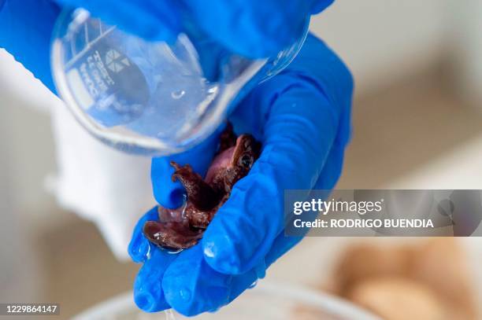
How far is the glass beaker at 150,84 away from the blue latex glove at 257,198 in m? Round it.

0.05 m

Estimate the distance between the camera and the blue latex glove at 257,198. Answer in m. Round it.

0.30 m

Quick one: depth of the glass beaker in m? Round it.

0.28 m

